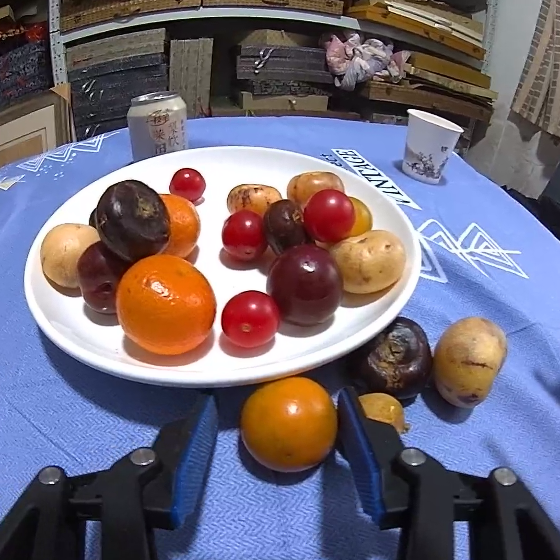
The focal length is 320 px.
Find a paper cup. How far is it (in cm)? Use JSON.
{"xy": [433, 136], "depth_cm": 30.4}
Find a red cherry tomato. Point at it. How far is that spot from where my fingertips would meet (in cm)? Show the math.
Where the fingertips would meet: pixel (275, 401), depth ≈ 13.1 cm
Red cherry tomato: pixel (250, 318), depth ≈ 14.0 cm
Forward = object depth − fingertip depth = 14.0 − 13.1 = 0.9 cm
Right of the fingertips ≈ -1.1 cm
Down from the fingertips ≈ -3.4 cm
Distance = √(forward² + right² + down²) = √(0.9² + (-1.1)² + (-3.4)²) = 3.7 cm
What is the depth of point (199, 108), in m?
1.056
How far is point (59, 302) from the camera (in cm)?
15.3
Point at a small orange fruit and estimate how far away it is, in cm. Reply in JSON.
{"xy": [166, 306], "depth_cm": 12.4}
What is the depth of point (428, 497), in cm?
6.0
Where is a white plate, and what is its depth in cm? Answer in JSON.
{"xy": [93, 329], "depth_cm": 15.2}
